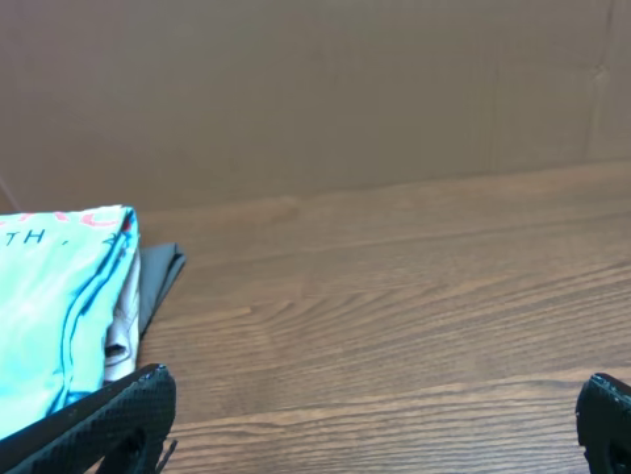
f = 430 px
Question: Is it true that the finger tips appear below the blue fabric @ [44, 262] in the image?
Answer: yes

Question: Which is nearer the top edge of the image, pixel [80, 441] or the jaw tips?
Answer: the jaw tips

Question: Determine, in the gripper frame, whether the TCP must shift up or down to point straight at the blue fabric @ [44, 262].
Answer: down

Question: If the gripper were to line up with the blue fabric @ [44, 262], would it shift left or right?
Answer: left

